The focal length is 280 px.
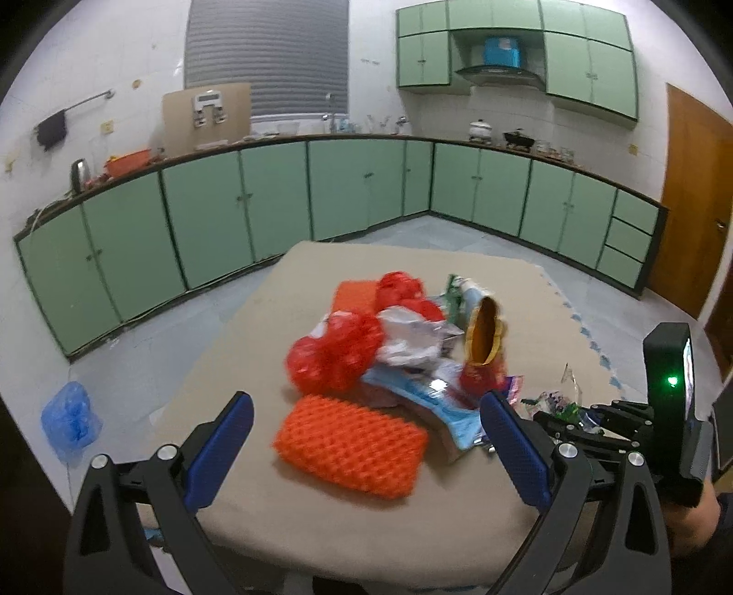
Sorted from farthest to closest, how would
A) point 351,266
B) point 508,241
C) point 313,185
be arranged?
point 508,241
point 313,185
point 351,266

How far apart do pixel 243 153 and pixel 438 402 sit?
1.539 metres

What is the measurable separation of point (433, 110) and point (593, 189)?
1.931 m

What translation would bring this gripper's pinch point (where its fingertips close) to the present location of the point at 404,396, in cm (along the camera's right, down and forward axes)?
(3.2, 3.6, 9.6)

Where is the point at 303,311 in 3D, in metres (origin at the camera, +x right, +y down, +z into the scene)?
(-0.092, 0.000, 0.405)

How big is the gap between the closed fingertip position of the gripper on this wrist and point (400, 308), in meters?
0.121

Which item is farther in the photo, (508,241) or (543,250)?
(508,241)

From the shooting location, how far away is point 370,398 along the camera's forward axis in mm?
253

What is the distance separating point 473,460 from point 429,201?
268.1cm

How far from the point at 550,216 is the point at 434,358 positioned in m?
2.184

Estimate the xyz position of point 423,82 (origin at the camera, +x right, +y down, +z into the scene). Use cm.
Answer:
(54.5, -223.0, 201.7)

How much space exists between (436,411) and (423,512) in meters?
0.087

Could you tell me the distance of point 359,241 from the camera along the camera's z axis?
2010 millimetres

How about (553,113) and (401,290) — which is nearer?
(401,290)

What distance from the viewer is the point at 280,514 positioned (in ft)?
0.578

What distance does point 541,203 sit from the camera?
1781 mm

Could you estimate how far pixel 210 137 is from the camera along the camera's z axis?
1202mm

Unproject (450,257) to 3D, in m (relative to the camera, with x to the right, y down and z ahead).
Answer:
(0.175, -0.114, 0.566)

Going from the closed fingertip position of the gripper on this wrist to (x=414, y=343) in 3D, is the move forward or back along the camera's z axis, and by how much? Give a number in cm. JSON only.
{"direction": "forward", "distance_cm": 11.1}

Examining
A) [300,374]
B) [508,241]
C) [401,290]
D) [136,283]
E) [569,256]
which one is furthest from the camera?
[508,241]

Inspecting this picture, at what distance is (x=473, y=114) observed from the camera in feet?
7.193

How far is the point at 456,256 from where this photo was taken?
0.565 metres

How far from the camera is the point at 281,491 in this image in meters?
0.193

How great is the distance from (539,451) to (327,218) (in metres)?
1.903

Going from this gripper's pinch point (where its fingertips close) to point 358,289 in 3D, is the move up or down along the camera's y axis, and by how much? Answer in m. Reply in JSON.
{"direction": "up", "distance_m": 0.065}

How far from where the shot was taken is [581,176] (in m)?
1.435

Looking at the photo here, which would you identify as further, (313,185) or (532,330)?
(313,185)
